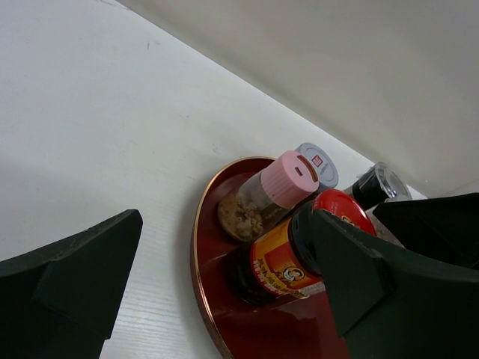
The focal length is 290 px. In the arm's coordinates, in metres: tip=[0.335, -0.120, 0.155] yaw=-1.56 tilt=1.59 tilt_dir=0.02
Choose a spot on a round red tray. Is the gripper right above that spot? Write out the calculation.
Round red tray: at (295, 328)
Spot straight below the gripper: (129, 296)
Offset right in the image ≈ 0.179 m
Offset up in the image ≈ 0.000 m
Image right, in the arm's axes = (cos(yaw), sin(yaw)) = (cos(-1.56), sin(-1.56)) = (0.011, -1.000)
Image up, in the arm's axes = (-sin(yaw), cos(yaw)) = (1.000, 0.011)
Move = offset right * image right + offset up * image up = 0.179 * (0.011, -1.000) + 0.000 * (1.000, 0.011) = (0.002, -0.179) m
New position = tip + move = (0.335, -0.120) + (0.002, -0.179) = (0.337, -0.299) m
Distance to move = sqrt(0.002^2 + (-0.179)^2) = 0.179 m
Lined up (within 0.02 m)? 0.179 >= 0.02, so no
